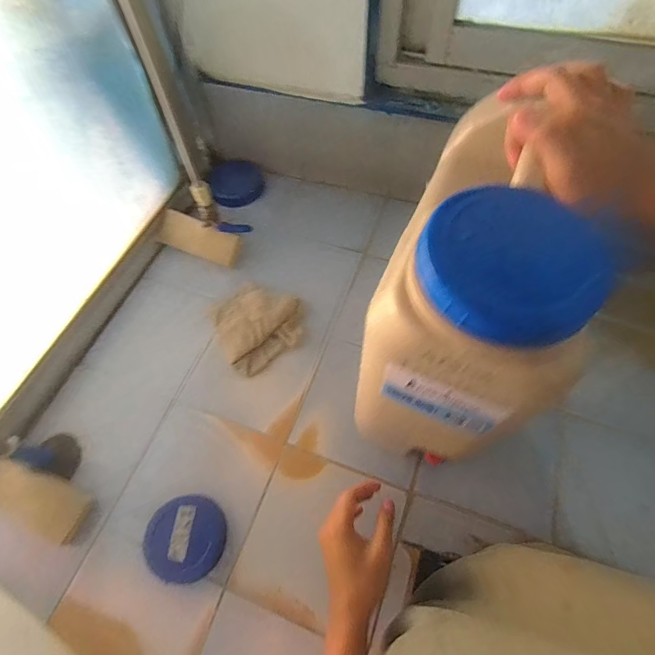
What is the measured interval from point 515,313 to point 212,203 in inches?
25.56

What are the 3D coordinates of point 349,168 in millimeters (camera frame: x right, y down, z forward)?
(47, -345, 838)

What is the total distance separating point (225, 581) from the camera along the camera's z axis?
52.2 cm

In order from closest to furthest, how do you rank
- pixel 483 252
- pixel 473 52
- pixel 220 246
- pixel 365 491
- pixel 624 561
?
pixel 483 252, pixel 365 491, pixel 624 561, pixel 473 52, pixel 220 246

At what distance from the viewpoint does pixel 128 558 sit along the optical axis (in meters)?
0.542

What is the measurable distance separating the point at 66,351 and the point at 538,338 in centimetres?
70.0

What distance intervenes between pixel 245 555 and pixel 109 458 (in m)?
0.263

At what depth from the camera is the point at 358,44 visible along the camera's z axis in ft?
2.059

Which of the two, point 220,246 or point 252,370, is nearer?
point 252,370

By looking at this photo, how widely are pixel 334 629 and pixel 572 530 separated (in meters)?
0.366

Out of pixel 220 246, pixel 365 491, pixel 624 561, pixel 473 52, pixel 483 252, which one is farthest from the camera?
pixel 220 246

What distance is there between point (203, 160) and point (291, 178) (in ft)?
0.642

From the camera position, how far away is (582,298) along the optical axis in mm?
240

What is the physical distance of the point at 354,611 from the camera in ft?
1.290

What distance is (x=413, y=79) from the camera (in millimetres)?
694

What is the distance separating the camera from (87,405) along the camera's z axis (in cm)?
62.3

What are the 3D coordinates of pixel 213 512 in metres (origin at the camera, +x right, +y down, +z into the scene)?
(-0.163, 0.265, 0.553)

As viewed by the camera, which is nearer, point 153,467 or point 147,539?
point 147,539

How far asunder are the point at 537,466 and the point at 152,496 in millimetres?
576

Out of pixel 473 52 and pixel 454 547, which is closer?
pixel 454 547

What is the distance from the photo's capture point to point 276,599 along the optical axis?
511 mm

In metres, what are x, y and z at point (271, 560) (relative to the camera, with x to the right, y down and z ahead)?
(-0.077, 0.322, 0.533)

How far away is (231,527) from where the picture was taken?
0.551m
